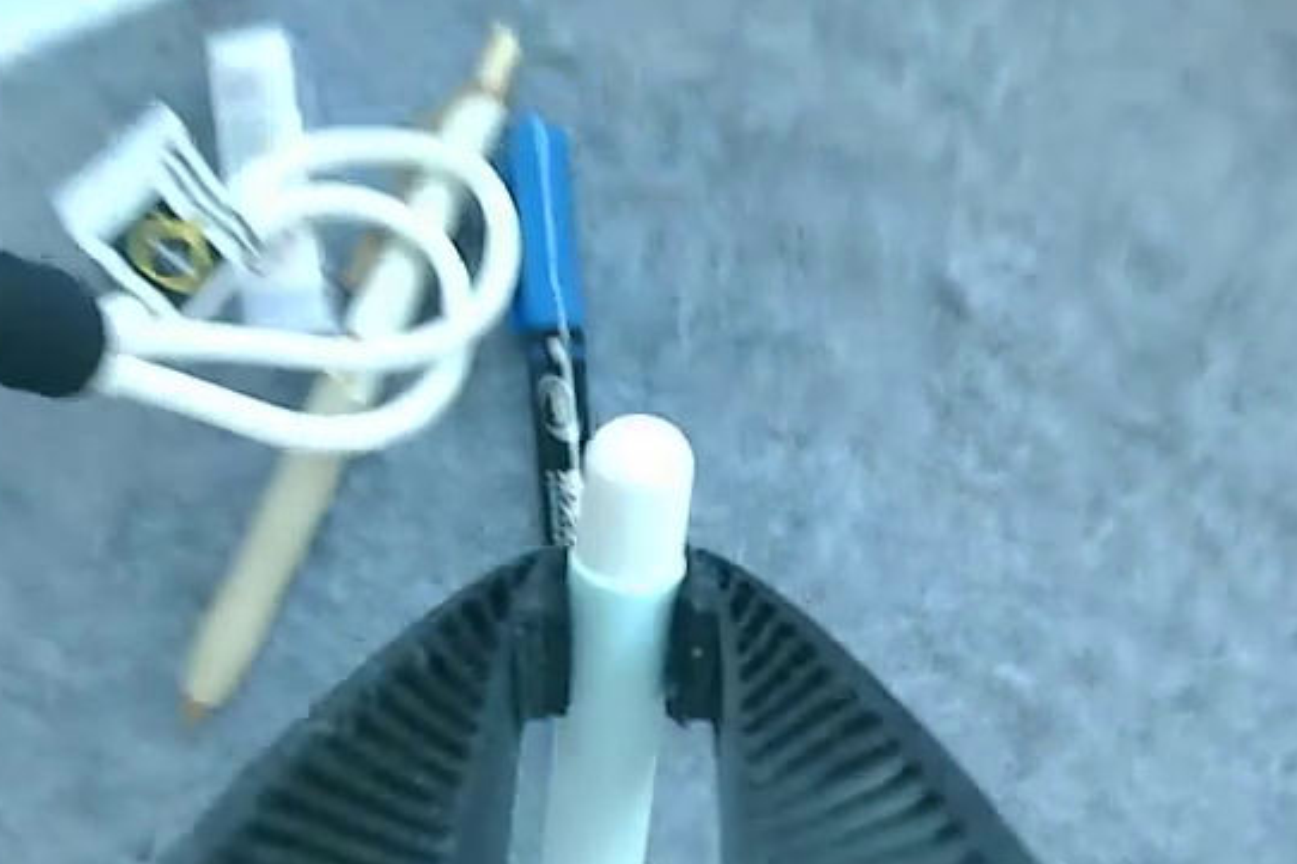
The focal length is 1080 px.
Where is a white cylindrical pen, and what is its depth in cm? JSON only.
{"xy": [640, 463], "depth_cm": 12.0}
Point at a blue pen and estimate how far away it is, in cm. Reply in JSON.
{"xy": [539, 171], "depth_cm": 21.0}
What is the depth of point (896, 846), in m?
0.084
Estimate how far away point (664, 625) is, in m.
0.126
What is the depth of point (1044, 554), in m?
0.202
